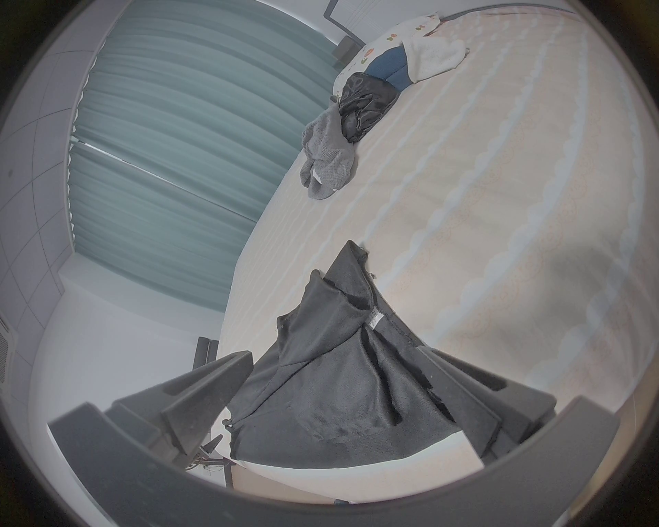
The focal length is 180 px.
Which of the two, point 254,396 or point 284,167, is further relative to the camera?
point 284,167

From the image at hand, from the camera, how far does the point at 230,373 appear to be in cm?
6.7

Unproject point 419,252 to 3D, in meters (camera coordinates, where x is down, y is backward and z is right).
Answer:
(-0.011, -0.168, 0.091)

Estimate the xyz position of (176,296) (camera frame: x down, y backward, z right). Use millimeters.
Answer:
(458, -1979, -2102)

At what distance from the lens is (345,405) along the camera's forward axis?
0.149 meters

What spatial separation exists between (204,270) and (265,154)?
58.54 inches

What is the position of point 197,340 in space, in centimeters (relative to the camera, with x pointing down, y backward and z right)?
(102.0, -191.0, -173.5)

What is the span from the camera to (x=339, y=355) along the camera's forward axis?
7.47 inches

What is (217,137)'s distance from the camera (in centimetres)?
106.3

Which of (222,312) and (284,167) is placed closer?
(284,167)

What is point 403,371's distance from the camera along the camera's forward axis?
128mm

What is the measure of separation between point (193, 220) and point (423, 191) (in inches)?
76.07

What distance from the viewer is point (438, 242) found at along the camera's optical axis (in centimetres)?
15.3

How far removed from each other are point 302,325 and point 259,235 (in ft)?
2.778

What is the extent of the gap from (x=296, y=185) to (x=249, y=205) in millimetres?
1023

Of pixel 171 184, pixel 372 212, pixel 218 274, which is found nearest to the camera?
pixel 372 212

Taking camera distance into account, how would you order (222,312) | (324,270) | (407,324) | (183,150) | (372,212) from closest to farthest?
(407,324)
(372,212)
(324,270)
(183,150)
(222,312)

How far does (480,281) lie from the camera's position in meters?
0.112

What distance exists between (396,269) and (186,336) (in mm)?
2716

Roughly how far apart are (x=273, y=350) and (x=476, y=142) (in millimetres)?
448

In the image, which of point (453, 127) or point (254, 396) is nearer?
point (453, 127)

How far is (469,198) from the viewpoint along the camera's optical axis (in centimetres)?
13.7

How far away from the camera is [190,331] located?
191.1cm
